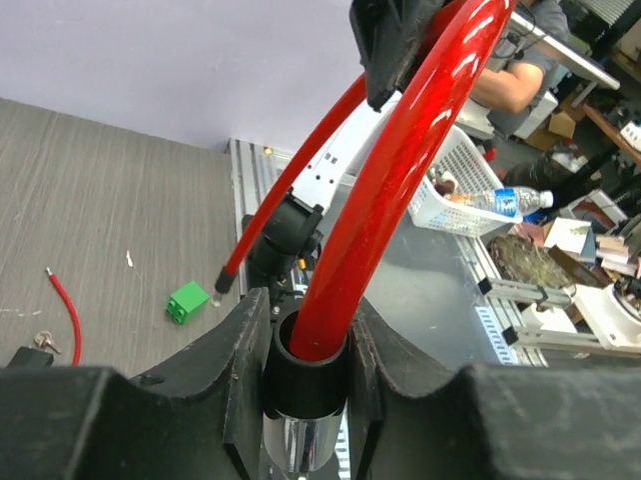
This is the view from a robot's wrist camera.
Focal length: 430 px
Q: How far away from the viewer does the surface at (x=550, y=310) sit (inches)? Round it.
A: I'd estimate 37 inches.
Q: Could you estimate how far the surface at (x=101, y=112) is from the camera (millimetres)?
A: 739 millimetres or so.
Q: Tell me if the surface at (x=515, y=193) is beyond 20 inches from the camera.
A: yes
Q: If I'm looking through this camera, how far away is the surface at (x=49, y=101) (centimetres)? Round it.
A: 71 centimetres from the camera.
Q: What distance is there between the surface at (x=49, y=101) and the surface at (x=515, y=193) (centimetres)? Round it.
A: Approximately 89 centimetres.
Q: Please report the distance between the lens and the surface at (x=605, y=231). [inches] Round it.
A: The depth is 123 inches.
